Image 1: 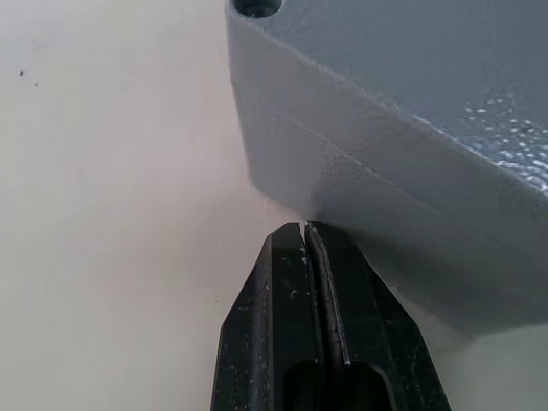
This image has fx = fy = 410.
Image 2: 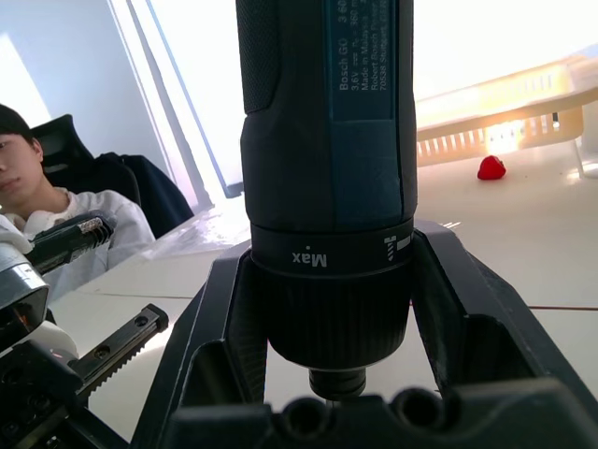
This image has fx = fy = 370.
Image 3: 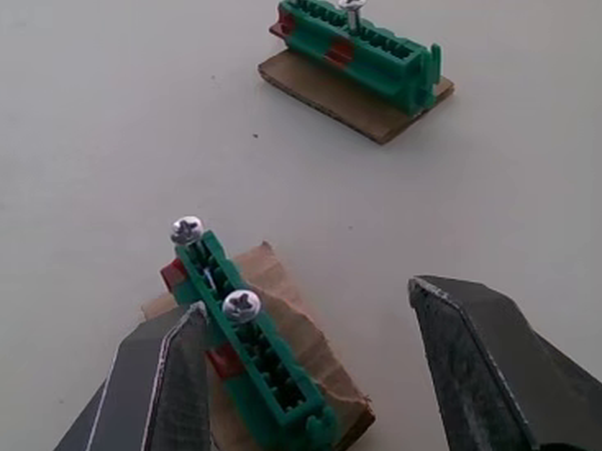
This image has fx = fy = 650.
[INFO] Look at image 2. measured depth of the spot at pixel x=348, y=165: 6.8 cm
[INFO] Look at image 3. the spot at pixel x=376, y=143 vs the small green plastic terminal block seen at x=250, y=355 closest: the small green plastic terminal block seen at x=250, y=355
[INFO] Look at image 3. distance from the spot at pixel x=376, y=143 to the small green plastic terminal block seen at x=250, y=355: 8.0 cm
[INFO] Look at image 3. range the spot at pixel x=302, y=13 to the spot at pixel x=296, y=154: 3.6 cm
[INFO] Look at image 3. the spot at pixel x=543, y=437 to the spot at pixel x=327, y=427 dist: 4.5 cm
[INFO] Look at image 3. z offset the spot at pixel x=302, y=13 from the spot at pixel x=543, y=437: 10.6 cm
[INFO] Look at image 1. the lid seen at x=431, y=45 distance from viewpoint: 5.9 cm
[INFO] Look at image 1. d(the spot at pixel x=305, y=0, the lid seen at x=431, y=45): 2.0 cm
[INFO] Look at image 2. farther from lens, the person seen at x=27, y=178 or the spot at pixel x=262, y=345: the person seen at x=27, y=178
